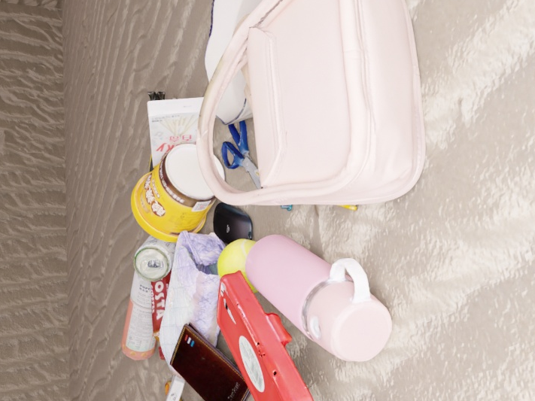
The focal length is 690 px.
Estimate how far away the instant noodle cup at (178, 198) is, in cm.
101.4
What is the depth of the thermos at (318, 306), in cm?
64.2
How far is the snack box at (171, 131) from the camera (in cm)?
100.6
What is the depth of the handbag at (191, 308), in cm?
99.4
